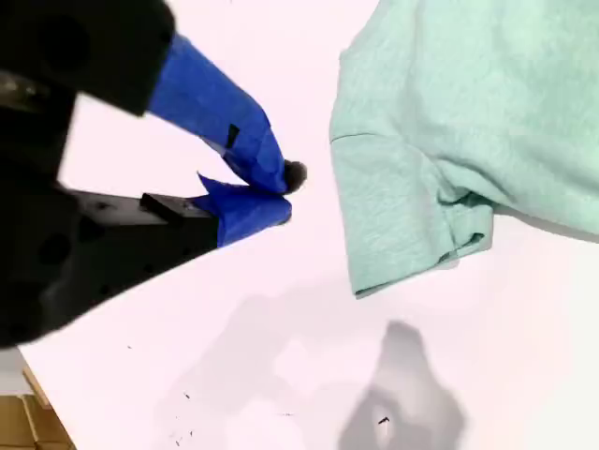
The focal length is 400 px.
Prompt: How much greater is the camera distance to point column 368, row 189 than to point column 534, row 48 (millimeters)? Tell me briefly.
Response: Estimated 33 millimeters.

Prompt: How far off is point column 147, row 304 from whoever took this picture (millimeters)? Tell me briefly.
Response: Estimated at 249 millimeters.

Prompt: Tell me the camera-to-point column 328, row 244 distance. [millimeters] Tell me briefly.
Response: 181 millimeters or so.

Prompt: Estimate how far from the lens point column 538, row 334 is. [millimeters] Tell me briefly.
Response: It's 131 millimeters away.

